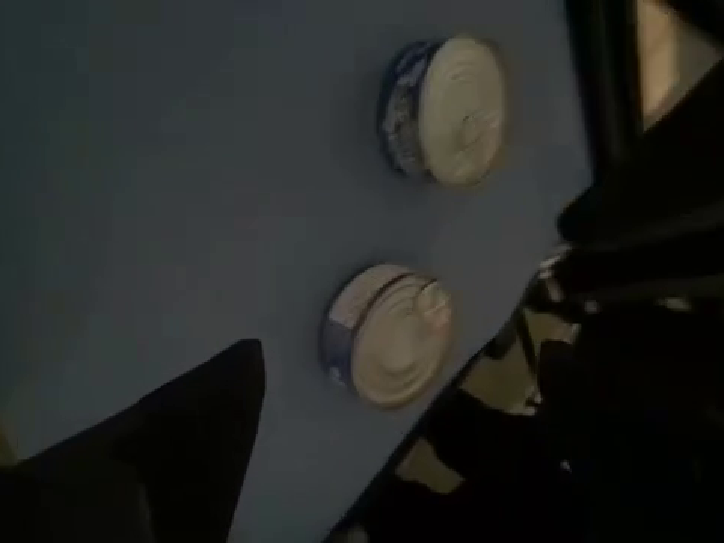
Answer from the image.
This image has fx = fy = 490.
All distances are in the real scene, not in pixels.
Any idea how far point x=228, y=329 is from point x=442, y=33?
about 21.6 centimetres
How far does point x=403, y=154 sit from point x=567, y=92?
about 20.7 centimetres
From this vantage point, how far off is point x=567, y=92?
about 40.2 centimetres
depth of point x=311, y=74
about 24.6 centimetres
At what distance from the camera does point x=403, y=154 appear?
about 27.9 centimetres
